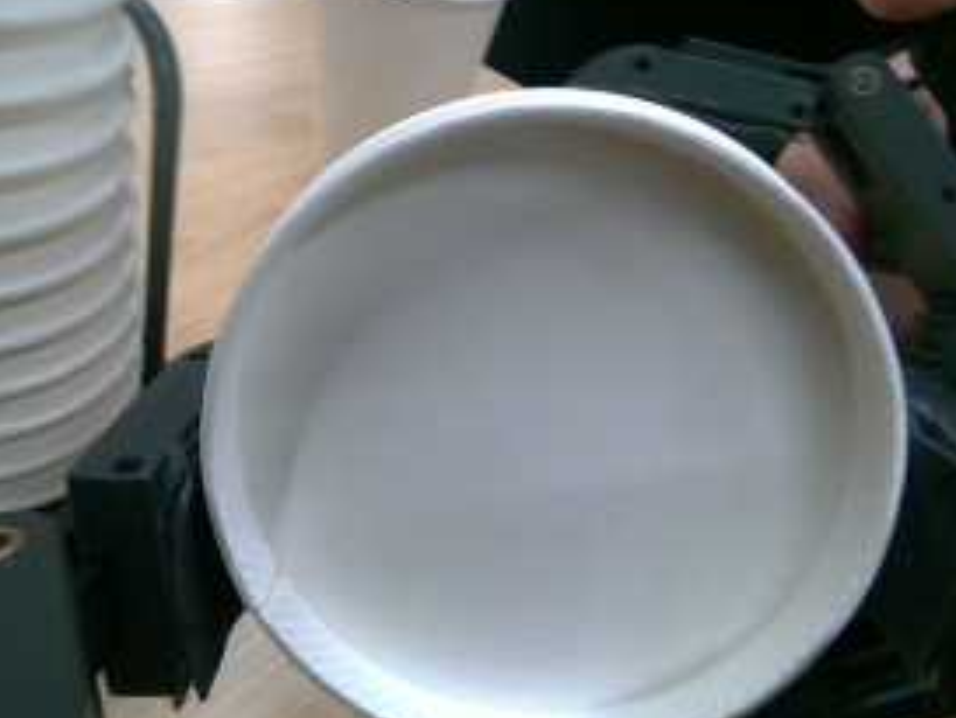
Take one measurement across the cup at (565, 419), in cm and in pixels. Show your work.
Actual size: about 6.7 cm
Edge pixels: (313, 672), (793, 192)
Apparent size = sqrt((793 - 313)^2 + (672 - 192)^2) = 679 px
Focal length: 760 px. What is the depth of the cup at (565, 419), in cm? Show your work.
Depth = focal length * actual size / apparent size = 760 * 6.7 / 679 = 7.5 cm
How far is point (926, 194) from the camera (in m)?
0.119
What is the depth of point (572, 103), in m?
0.067
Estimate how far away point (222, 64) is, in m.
0.458
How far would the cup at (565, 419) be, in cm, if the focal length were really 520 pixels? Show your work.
Depth = focal length * actual size / apparent size = 520 * 6.7 / 679 = 5.1 cm
